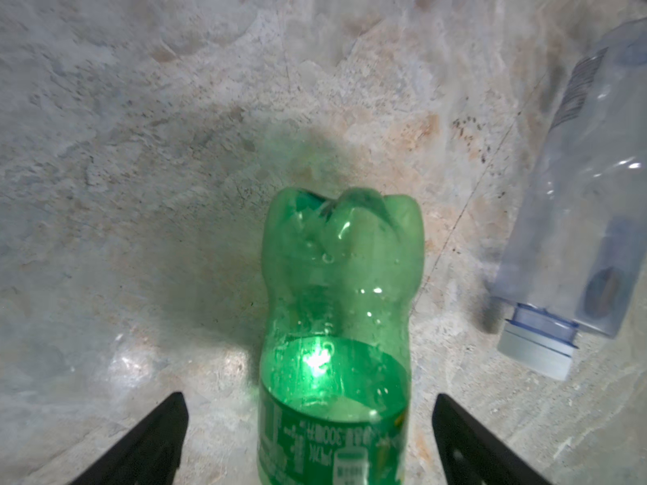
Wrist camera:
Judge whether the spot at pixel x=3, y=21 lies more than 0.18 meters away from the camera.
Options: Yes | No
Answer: No
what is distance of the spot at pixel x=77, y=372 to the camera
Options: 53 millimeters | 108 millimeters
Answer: 108 millimeters
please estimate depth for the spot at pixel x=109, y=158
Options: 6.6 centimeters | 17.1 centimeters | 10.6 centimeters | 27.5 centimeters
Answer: 10.6 centimeters
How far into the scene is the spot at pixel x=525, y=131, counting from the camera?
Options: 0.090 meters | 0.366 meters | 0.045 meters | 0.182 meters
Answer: 0.182 meters
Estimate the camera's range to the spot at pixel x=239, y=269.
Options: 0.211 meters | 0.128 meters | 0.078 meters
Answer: 0.128 meters
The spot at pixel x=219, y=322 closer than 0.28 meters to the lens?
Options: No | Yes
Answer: Yes
